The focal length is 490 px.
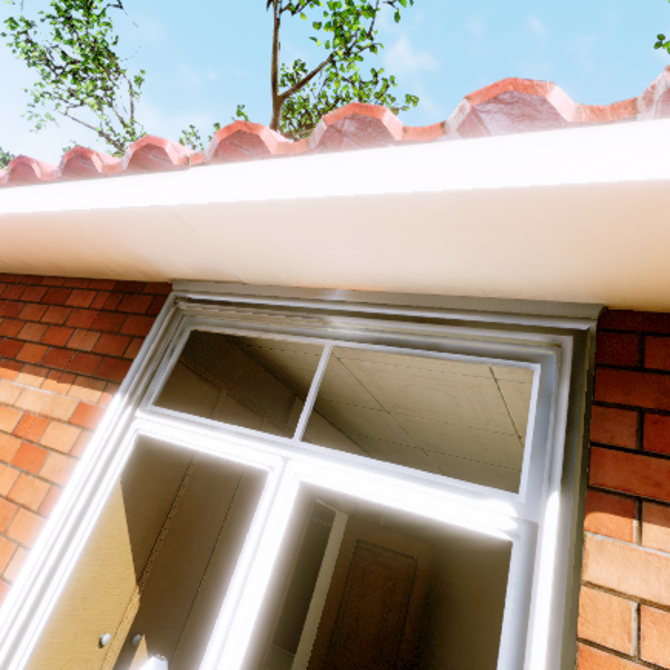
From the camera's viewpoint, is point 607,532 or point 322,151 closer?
point 607,532

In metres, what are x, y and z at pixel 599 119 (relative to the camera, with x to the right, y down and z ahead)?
(0.70, -0.57, 1.23)

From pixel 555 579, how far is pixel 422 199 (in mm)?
1094

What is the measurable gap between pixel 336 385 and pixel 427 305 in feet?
6.55

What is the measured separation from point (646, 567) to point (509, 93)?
52.8 inches

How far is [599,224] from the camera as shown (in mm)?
1294

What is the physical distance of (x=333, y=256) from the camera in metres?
1.88

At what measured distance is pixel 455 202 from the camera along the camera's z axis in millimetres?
1389

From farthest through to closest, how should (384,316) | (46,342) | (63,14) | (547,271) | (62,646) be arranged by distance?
(63,14) > (46,342) > (62,646) > (384,316) > (547,271)

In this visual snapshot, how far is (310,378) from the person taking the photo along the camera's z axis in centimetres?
385

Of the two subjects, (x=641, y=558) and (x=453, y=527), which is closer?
(x=641, y=558)

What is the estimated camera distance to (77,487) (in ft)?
7.30

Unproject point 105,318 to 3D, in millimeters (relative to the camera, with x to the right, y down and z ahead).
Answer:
(-1283, -112, 2772)

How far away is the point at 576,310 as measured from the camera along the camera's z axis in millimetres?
1664

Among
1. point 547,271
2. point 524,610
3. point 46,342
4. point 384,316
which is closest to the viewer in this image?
point 524,610

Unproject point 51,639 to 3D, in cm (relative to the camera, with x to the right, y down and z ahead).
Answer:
(-122, 129, 231)

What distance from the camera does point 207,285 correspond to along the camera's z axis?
250cm

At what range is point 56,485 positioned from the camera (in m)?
2.31

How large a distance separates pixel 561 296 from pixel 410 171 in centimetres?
68

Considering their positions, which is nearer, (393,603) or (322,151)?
(322,151)

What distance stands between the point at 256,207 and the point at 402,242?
21.2 inches

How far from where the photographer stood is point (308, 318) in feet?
7.01

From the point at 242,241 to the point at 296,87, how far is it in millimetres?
10250
